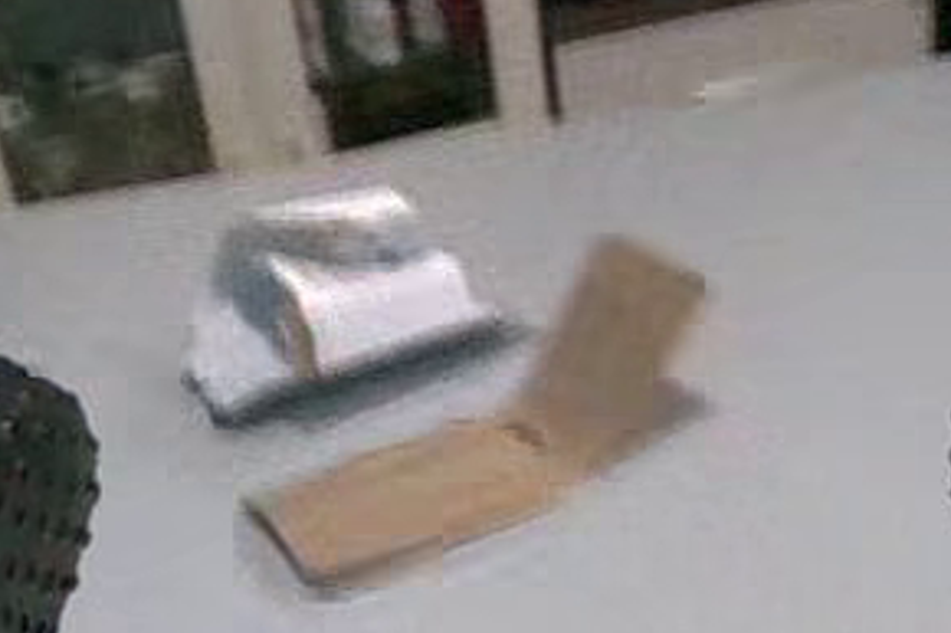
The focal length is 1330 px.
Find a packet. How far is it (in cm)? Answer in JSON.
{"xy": [326, 296], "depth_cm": 42.5}
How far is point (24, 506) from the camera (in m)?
0.087
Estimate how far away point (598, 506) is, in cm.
37.3
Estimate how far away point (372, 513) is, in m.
0.381
